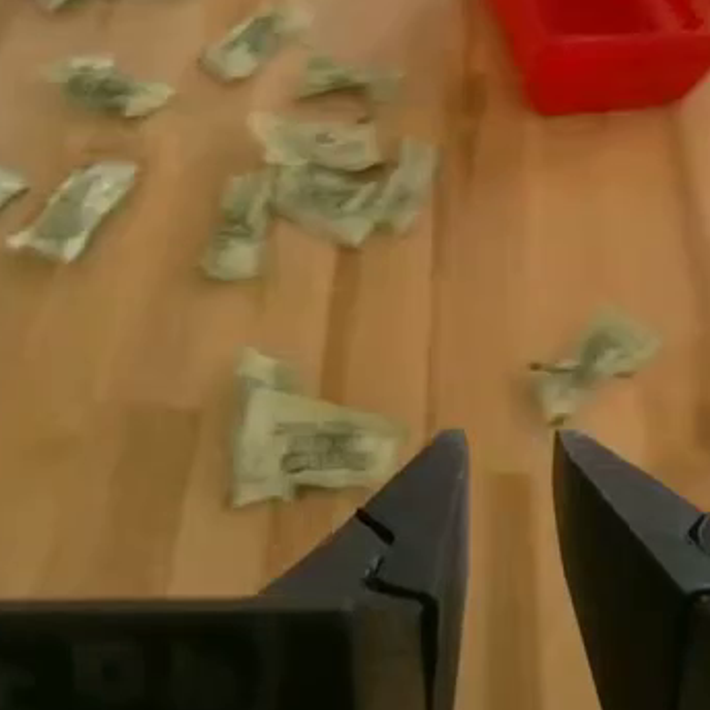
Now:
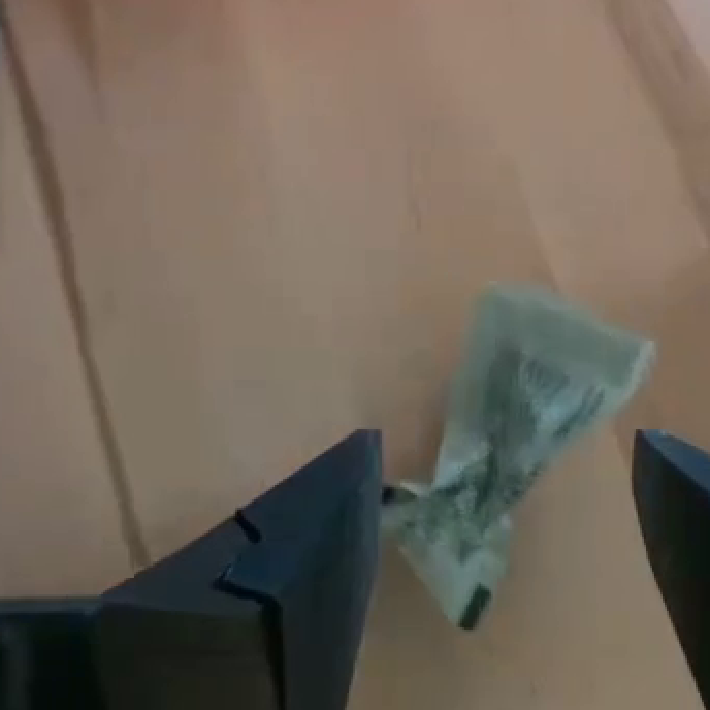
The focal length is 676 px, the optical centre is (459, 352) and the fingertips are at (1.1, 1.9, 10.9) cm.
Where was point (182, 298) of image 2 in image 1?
[485, 276]
